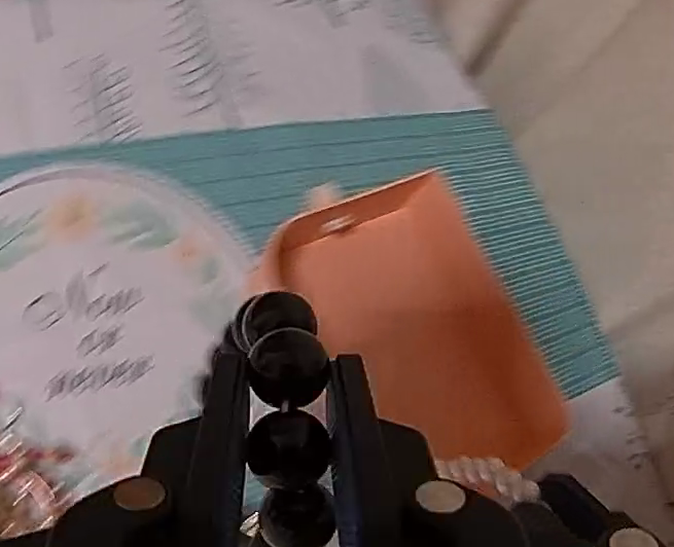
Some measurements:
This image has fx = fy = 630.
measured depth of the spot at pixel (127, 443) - 29 cm
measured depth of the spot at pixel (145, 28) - 40 cm
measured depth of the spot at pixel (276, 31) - 44 cm
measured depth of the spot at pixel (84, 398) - 29 cm
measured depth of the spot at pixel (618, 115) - 38 cm
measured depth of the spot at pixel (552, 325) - 43 cm
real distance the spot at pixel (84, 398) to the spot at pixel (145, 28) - 25 cm
